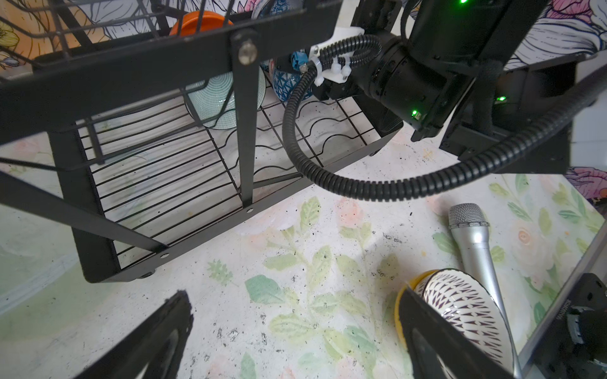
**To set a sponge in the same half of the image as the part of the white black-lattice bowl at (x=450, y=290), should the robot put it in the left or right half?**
right

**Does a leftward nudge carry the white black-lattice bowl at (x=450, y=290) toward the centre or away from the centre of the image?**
toward the centre

